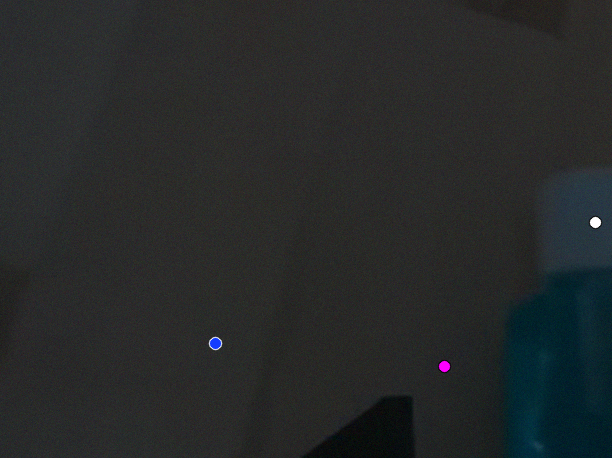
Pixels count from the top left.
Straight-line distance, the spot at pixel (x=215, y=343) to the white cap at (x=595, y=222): seven centimetres.
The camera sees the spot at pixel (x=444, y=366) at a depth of fifteen centimetres.
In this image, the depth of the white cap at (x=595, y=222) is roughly fourteen centimetres.
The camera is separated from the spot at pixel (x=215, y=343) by fifteen centimetres.
